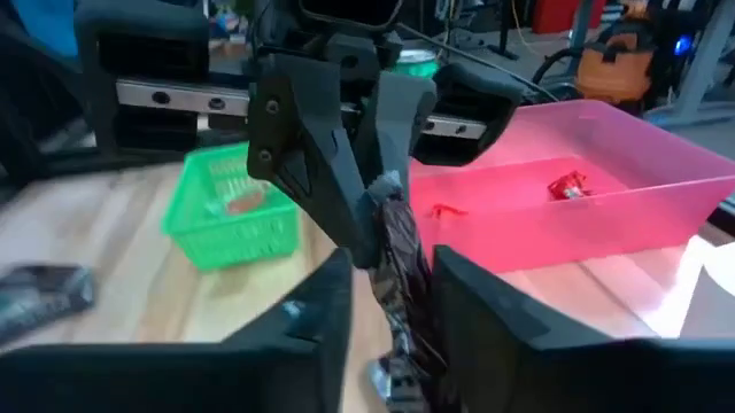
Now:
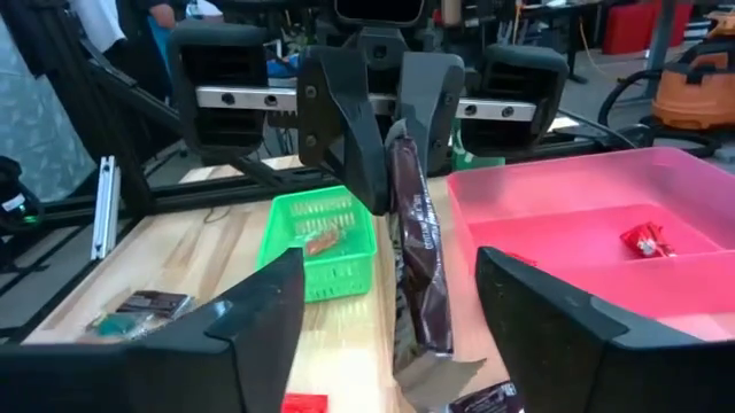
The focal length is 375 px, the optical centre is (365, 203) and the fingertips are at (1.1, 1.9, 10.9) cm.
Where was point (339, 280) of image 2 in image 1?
[260, 238]
